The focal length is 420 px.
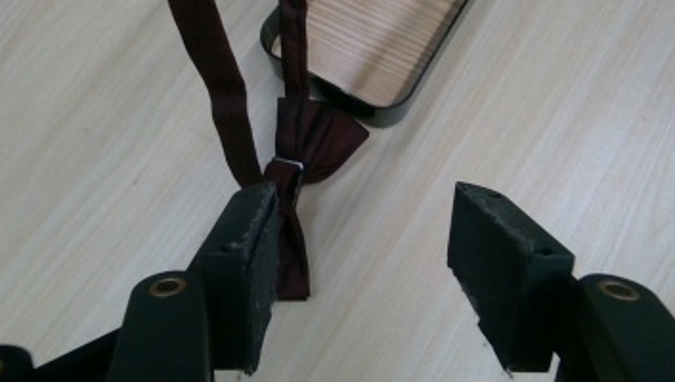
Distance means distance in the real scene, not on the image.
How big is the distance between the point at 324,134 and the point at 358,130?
2.1 centimetres

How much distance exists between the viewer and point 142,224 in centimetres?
25.1

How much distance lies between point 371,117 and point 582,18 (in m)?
0.158

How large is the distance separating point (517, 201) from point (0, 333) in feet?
1.027

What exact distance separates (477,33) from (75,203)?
0.915 feet

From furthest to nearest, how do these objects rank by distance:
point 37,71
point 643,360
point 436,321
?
point 37,71 > point 436,321 > point 643,360

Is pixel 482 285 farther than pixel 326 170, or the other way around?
pixel 326 170

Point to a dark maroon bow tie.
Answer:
(314, 136)

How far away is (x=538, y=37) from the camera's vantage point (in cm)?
26.9

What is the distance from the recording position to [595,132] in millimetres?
252

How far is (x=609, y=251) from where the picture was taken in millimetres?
234

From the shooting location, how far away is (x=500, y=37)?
0.270 m

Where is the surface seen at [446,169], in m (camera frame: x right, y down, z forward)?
(0.065, -0.013, 0.250)

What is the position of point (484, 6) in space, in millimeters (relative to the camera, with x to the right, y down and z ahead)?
(98, -123, 276)

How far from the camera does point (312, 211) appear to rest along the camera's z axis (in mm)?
248

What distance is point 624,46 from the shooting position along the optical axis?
0.265 metres

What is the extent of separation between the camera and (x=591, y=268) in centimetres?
23.3

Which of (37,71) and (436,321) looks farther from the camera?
(37,71)
